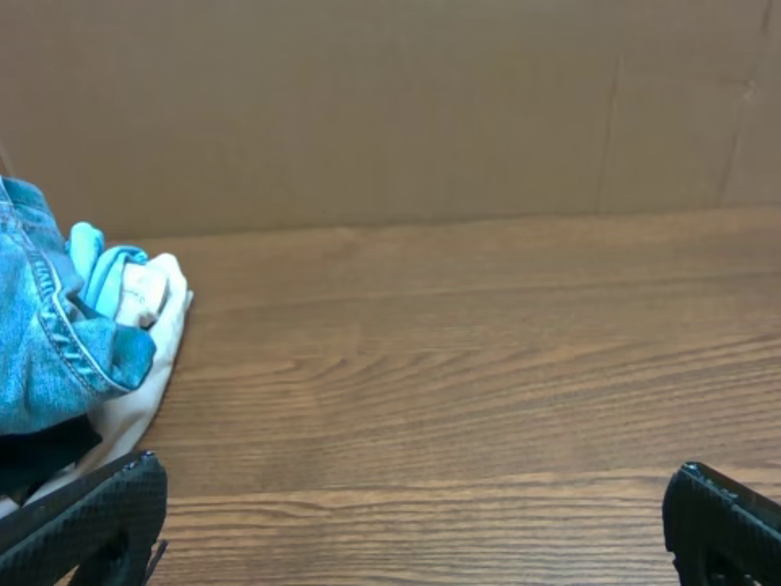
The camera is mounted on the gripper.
To grab the jeans near column 15, row 358, do I steer left or right? Tell me briefly.
Left.

What's the approach distance from the fingertips to the jeans near column 15, row 358? Tell me briefly.
Approx. 11.9 cm.

